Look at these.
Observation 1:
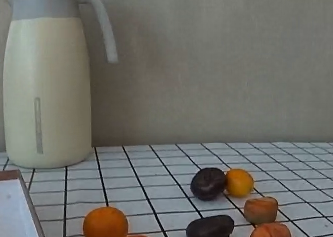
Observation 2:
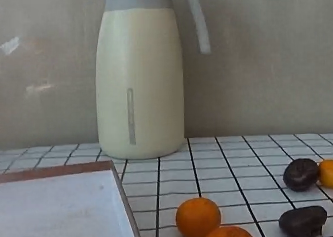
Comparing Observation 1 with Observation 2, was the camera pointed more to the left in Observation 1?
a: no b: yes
a: no

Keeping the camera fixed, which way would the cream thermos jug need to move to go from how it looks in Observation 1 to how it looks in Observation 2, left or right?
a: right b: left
a: right

